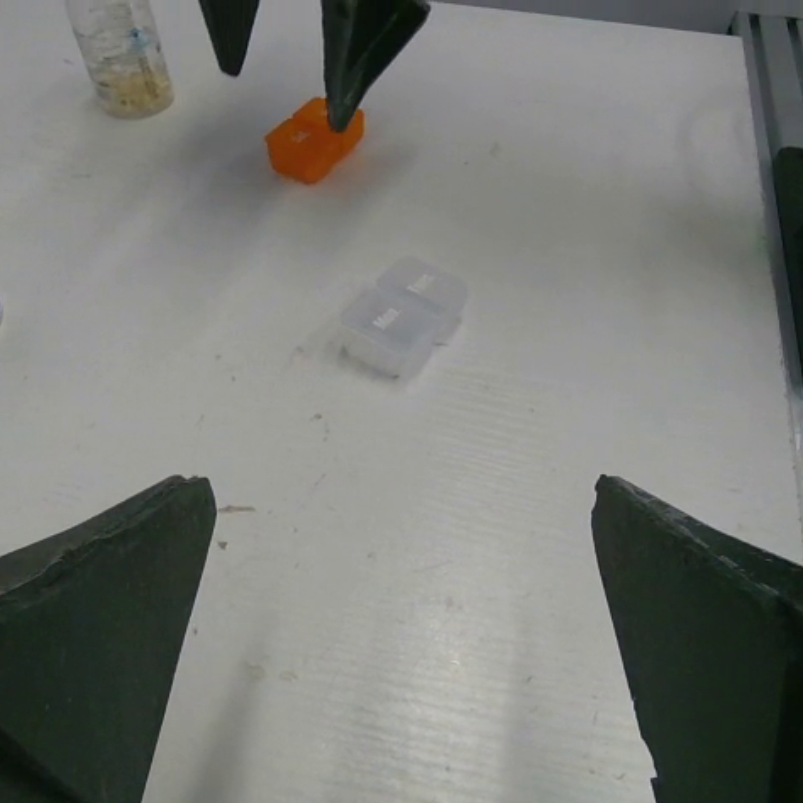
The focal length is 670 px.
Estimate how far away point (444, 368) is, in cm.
32.3
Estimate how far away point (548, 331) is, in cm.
33.7
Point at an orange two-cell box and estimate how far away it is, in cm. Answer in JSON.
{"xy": [304, 148], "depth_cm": 39.8}
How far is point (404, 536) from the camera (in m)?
0.272
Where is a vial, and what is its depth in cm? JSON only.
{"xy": [116, 33], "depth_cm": 40.8}
